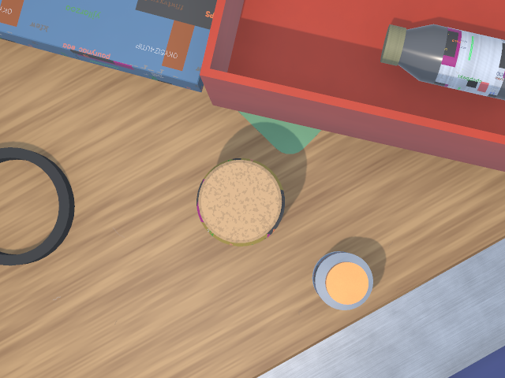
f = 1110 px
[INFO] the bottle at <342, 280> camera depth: 782 mm.
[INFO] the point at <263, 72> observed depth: 880 mm.
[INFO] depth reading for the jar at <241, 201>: 743 mm.
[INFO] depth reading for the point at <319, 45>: 881 mm.
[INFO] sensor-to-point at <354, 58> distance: 880 mm.
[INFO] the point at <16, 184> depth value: 884 mm.
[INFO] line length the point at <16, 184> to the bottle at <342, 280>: 281 mm.
